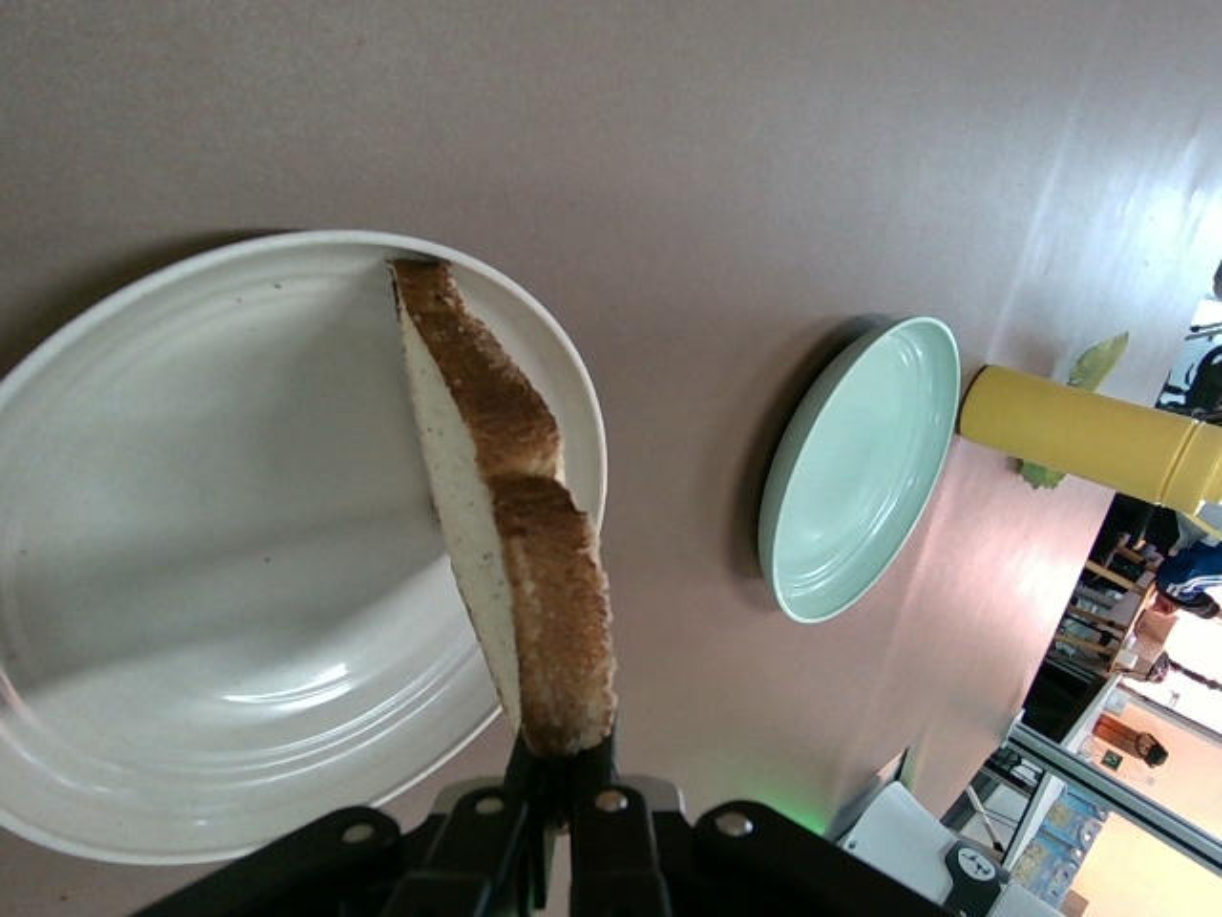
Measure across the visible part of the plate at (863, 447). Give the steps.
Physical span ≈ 18.9 cm
Edge pixels: (785, 608), (930, 318)
Span in pixels = √((930 − 785)² + (608 − 318)²) = 324 px
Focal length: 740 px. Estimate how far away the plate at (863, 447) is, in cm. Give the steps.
Distance from the camera = focal length × physical span ÷ span in pixels = 740 × 18.9 ÷ 324 = 43.2 cm
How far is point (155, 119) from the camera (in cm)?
17.0
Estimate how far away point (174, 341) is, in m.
0.182
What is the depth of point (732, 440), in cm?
37.8
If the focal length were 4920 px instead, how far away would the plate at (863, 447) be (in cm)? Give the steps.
Distance from the camera = focal length × physical span ÷ span in pixels = 4920 × 18.9 ÷ 324 = 287.0 cm
